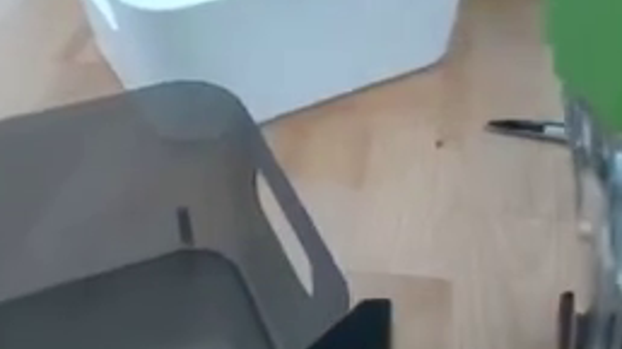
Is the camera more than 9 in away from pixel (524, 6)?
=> yes
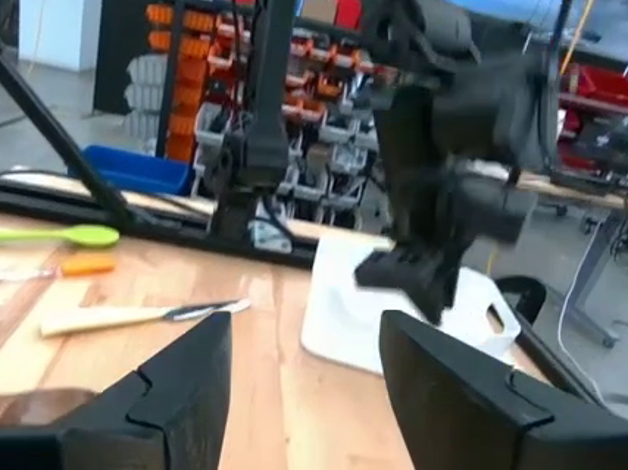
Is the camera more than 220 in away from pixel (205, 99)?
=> no
